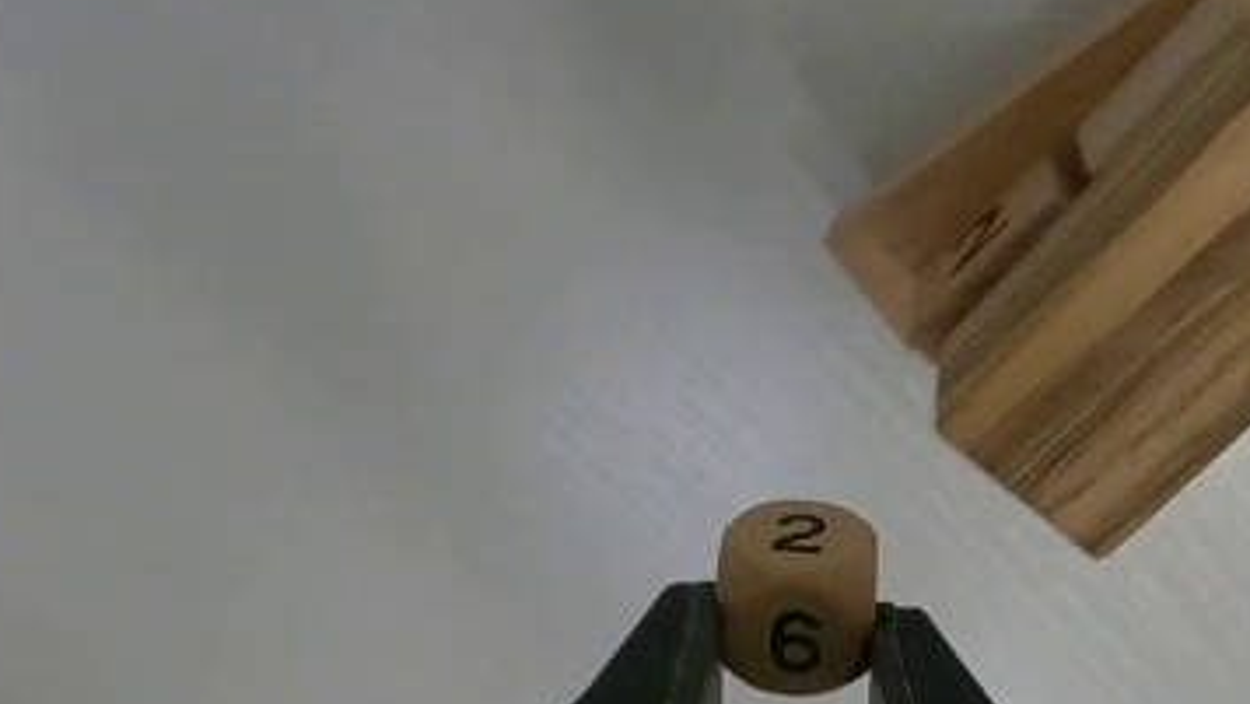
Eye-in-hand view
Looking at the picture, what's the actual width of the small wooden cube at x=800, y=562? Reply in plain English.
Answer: Somewhere near 16 mm.
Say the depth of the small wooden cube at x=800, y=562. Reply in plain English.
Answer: Depth: 136 mm.
